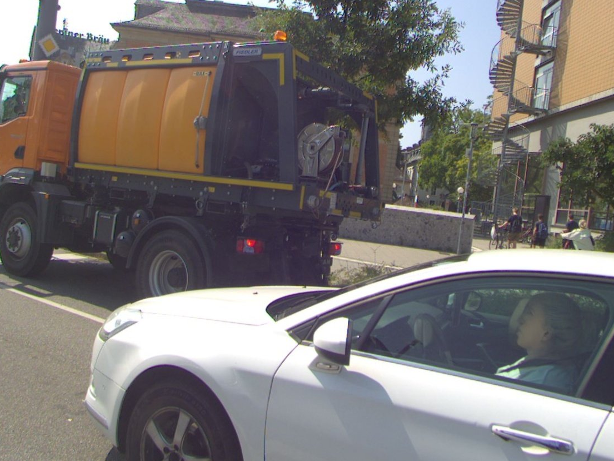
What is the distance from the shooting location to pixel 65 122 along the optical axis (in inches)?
308

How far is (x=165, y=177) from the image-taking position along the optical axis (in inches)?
242

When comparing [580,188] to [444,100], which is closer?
[444,100]

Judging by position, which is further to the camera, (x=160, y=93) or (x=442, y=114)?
(x=442, y=114)

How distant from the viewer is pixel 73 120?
25.9ft

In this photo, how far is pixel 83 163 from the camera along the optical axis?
6786mm

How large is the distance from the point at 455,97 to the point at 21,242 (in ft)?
20.6

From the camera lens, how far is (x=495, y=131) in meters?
34.4

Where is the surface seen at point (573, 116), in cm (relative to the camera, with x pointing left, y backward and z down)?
(-1465, -3048, -606)

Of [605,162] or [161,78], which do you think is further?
[605,162]

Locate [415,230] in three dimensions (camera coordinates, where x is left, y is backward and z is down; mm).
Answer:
(-3726, -19062, -20)

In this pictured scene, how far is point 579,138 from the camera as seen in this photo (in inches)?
1166

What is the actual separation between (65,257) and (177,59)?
5.42m

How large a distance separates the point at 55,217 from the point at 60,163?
0.96 metres

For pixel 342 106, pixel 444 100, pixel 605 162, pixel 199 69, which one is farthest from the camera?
pixel 605 162

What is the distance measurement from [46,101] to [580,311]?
7.44 meters

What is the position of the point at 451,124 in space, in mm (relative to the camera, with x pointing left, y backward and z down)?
(-1977, -7544, -1401)

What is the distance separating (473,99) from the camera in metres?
7.39

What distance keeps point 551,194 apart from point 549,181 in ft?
3.10

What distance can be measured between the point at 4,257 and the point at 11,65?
9.10 ft

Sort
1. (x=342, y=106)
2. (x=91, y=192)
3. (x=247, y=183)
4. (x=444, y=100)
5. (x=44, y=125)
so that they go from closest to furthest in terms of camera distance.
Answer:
(x=247, y=183) < (x=342, y=106) < (x=44, y=125) < (x=91, y=192) < (x=444, y=100)

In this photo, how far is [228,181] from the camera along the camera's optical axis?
5.67 meters

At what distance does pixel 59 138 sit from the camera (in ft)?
25.5
